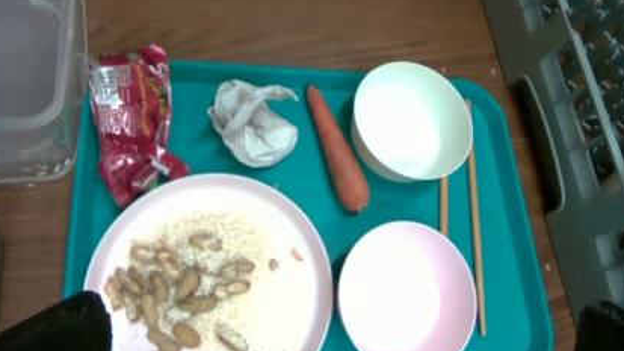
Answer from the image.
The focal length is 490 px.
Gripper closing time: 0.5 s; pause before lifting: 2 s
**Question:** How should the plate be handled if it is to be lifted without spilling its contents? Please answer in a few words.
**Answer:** Keep it level and lift slowly.

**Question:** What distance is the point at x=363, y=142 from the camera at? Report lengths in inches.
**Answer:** 16.7

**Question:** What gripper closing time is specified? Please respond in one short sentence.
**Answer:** The specified gripper closing time is 0.5 s.

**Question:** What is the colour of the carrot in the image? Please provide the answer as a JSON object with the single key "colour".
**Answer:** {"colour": "orange"}

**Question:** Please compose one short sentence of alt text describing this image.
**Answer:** A tray on a wooden table holds a plate of food, two bowls, a carrot and several other items.

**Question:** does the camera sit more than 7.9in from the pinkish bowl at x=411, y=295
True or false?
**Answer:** True.

